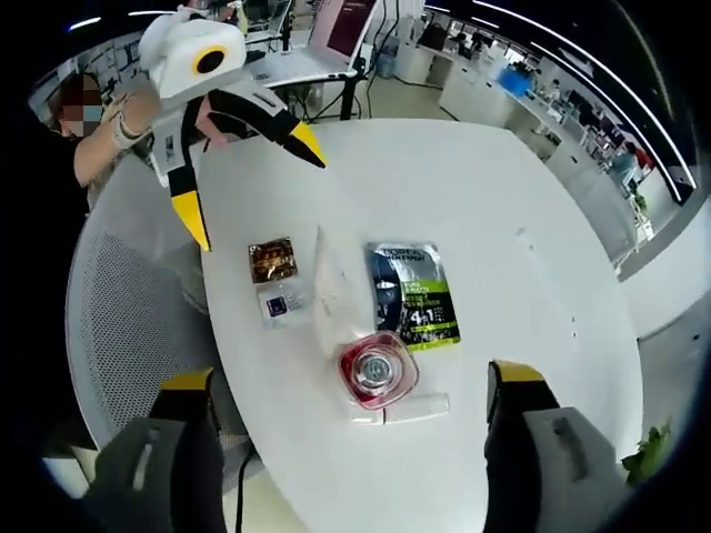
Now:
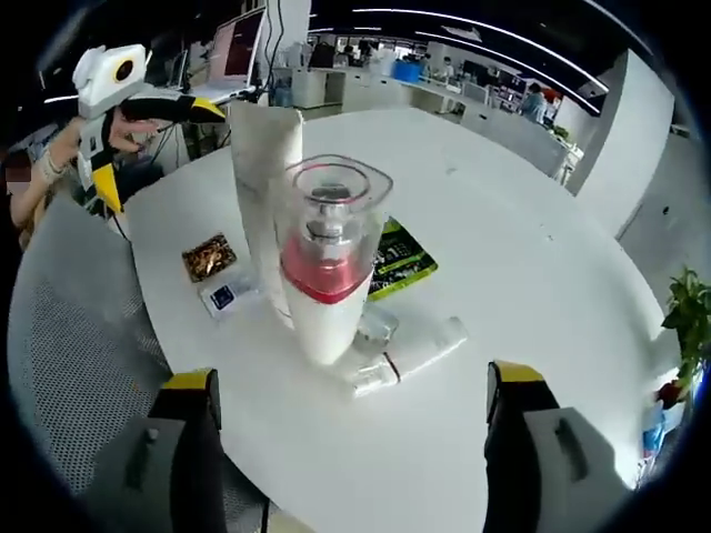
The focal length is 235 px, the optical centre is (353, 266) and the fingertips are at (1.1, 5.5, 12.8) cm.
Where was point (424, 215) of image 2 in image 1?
[475, 277]
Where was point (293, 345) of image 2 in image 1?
[324, 370]
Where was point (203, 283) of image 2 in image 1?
[263, 286]
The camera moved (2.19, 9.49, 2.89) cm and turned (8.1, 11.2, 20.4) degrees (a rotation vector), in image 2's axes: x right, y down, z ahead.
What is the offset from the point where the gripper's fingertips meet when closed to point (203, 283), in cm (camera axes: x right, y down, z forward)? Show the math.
Same point in image 1: (263, 286)
Lens distortion: significant, but it mostly cancels in the depth
Without the rotation = (263, 286) rotated by (-8.1, -11.2, -20.4) degrees = (223, 367)
Shift in y = 367 - 283 = 84 px
Pixels from centre = 367 - 266 = 101 px
Depth = (focal length · move down - pixels from centre · move ahead) / shift = (235 · 9.49 - 101 · 2.89) / 84 = (2230.15 - 291.89) / 84 = 1938.26 / 84 = 23.1 cm
Right of the camera ≈ -17.3 cm
Down from the camera ≈ 2.0 cm
From the fingertips = (right, down, depth) - fingertips = (-17.3, 2.0, 23.1) - (1.1, 5.5, 12.8) = (-18.4, -3.5, 10.3) cm
Between the fingers? no
